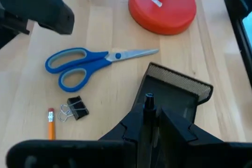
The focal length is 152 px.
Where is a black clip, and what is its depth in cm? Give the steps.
Location: (77, 108)
Endpoints: (67, 101), (76, 120)
Apparent size = √((76 − 67)² + (120 − 101)²) = 21 px
Real size ≈ 3.2 cm
Depth = focal length × real size ÷ apparent size = 152 × 3.2 ÷ 21 = 23.2 cm
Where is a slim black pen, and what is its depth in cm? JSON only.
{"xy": [148, 103], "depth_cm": 9.5}
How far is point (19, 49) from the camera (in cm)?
25.2
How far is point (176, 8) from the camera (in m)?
0.312
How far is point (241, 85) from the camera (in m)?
0.304
